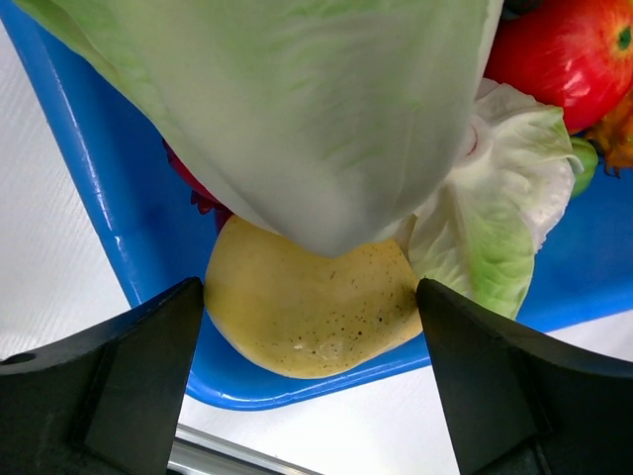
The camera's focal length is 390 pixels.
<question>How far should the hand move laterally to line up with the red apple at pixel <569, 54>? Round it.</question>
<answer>12 cm right</answer>
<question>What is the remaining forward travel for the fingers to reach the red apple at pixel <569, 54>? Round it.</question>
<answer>11 cm</answer>
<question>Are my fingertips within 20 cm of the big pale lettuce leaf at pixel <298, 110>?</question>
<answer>Yes</answer>
